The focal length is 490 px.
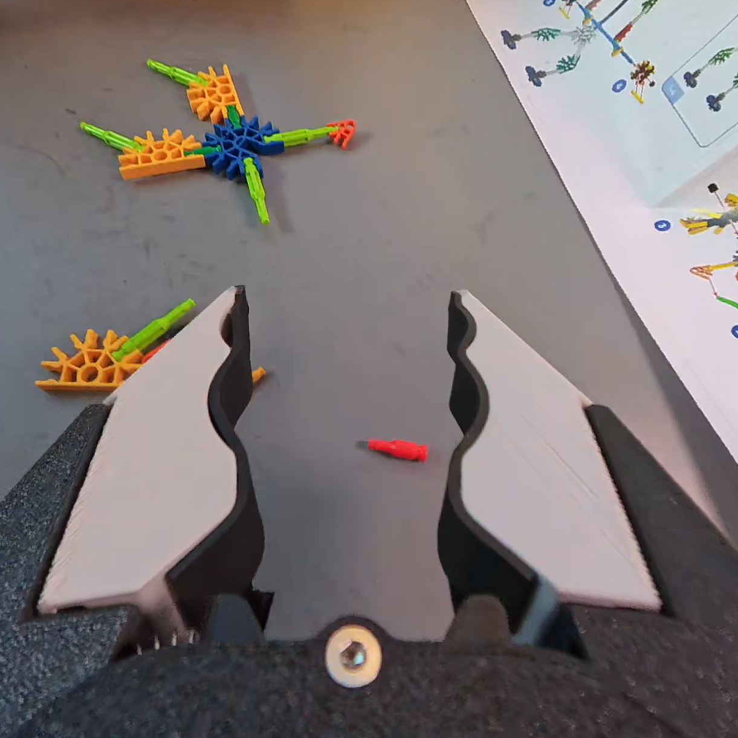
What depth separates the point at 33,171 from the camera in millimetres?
216

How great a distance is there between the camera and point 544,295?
0.216m

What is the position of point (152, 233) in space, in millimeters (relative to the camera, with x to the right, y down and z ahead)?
(-96, -61, 210)

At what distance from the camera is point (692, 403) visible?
20.4 cm

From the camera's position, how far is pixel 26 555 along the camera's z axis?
6.6 cm

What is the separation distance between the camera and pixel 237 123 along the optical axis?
22.8 centimetres

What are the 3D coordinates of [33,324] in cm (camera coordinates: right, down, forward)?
(-13.5, -1.9, 19.1)

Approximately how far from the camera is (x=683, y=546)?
0.070m

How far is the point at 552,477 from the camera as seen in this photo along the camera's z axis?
0.080 meters

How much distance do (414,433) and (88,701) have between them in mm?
148

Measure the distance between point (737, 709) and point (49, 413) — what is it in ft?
0.664

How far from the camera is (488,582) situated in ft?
0.234

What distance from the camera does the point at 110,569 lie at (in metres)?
0.065

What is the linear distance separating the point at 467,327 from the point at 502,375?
21 mm

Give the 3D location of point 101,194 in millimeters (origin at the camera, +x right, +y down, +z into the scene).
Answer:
(-122, -80, 215)
